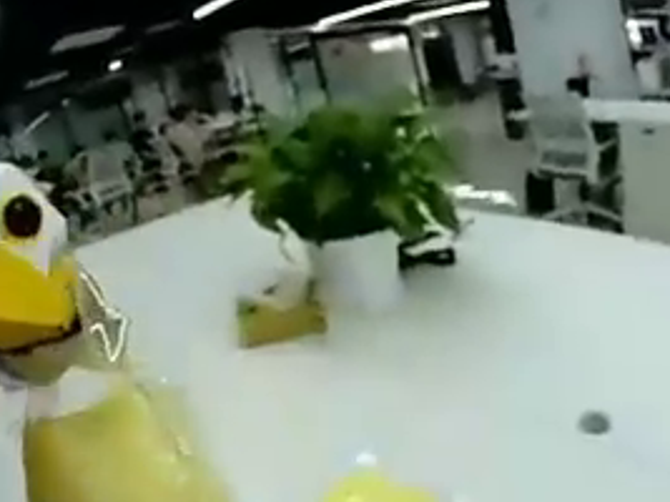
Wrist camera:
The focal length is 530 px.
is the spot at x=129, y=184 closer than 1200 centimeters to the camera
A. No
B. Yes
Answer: B
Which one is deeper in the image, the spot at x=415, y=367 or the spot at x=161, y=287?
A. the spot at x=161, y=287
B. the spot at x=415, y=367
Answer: A
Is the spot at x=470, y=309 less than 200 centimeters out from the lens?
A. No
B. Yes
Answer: B
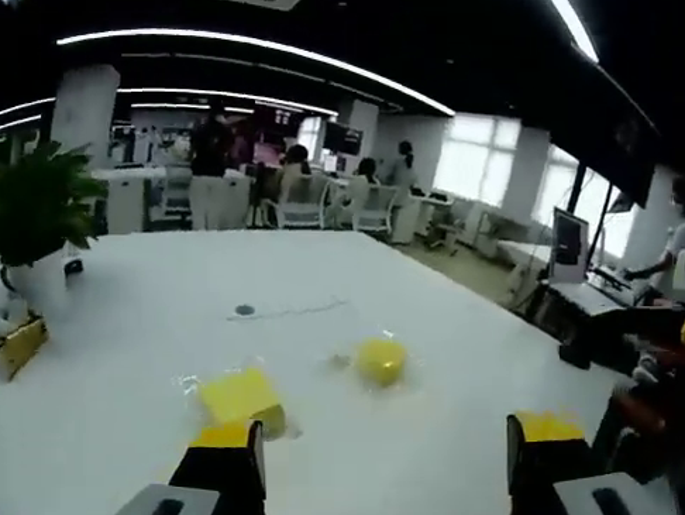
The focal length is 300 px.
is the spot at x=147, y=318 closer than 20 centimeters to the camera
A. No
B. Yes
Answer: A
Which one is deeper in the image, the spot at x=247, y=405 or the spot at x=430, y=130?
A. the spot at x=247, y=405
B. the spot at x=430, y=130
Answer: B
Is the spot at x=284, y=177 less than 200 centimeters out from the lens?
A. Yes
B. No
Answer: B
